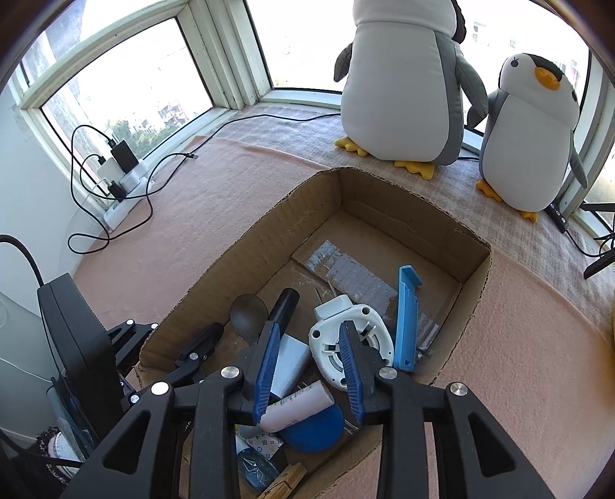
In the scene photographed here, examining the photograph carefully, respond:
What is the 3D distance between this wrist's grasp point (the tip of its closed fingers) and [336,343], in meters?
0.027

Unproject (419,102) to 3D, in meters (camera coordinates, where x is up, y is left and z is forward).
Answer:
(0.189, -0.126, 0.201)

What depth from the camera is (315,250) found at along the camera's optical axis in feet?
0.768

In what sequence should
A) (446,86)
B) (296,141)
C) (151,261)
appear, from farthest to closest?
1. (296,141)
2. (151,261)
3. (446,86)

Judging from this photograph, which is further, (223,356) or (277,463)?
(223,356)

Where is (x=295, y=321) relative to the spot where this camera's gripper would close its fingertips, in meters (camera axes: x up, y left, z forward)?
(-0.012, 0.013, 0.077)

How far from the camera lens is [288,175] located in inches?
12.18

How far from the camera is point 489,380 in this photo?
147 mm

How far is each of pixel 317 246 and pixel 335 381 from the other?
13.7 centimetres

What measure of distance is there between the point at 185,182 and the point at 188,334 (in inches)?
11.73

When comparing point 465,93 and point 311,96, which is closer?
point 465,93

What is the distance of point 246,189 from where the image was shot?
31.3cm

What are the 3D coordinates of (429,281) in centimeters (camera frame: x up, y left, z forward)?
(-1.4, -11.1, 19.9)

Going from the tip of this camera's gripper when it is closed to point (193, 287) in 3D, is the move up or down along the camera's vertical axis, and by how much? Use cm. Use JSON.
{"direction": "up", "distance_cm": 2.0}

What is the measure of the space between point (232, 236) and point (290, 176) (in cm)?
11.4

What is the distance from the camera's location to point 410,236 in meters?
0.209

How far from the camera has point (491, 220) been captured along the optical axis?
8.78 inches

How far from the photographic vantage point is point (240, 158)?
0.359 meters

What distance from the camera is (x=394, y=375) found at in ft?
0.243

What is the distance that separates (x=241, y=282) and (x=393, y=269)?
0.139m

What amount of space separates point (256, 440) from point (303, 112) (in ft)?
1.723

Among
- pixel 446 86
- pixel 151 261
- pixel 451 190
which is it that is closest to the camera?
pixel 446 86

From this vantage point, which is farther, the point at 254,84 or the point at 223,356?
the point at 254,84

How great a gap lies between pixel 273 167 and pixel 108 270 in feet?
1.088

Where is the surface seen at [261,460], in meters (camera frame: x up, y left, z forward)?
(-0.148, 0.036, 0.134)

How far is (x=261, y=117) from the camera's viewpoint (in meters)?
0.436

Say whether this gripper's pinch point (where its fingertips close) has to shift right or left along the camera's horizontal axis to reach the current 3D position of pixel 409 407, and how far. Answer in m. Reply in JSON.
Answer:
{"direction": "right", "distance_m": 0.030}
